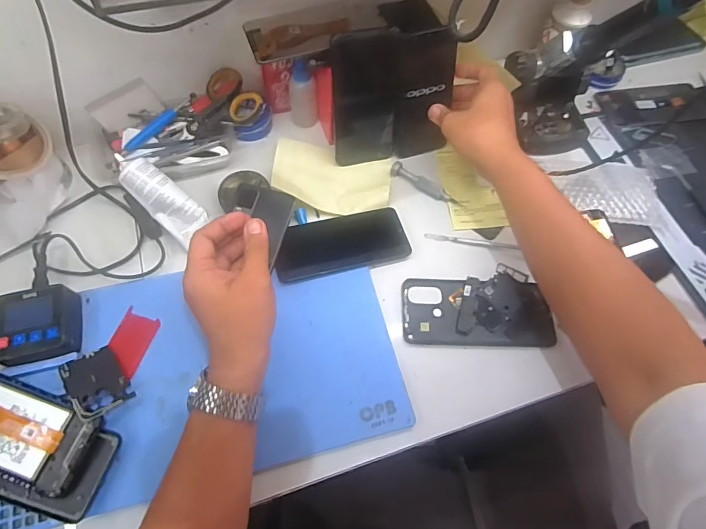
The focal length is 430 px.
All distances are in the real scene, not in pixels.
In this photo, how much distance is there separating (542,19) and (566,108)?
5.92 inches

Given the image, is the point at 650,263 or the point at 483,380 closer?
the point at 483,380

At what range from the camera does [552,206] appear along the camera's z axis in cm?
42.1

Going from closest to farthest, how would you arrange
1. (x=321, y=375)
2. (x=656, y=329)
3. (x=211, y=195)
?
(x=656, y=329) < (x=321, y=375) < (x=211, y=195)

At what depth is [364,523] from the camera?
22.30 inches

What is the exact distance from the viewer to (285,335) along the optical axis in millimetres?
452

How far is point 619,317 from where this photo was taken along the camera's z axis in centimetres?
37.7

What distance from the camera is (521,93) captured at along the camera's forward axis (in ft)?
1.87

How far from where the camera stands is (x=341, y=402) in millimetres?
430

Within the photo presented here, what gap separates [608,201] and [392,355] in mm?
342

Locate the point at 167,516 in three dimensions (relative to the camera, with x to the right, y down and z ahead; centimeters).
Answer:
(-14.1, 19.2, 32.8)

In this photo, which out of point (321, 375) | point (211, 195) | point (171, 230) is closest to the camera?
point (321, 375)

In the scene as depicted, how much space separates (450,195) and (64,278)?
1.527 ft

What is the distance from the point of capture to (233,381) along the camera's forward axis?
1.155ft

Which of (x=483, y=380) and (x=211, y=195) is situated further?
(x=211, y=195)

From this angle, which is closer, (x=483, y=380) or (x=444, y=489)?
(x=483, y=380)

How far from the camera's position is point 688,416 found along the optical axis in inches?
12.12

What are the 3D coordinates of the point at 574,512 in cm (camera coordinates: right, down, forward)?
(29.0, 32.5, 56.1)

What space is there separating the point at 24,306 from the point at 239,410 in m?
0.25

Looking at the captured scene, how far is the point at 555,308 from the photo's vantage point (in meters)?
0.44

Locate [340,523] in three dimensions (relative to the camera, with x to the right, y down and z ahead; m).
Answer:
(-0.017, 0.337, 0.558)

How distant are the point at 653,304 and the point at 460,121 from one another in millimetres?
259

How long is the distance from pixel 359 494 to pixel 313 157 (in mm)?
459
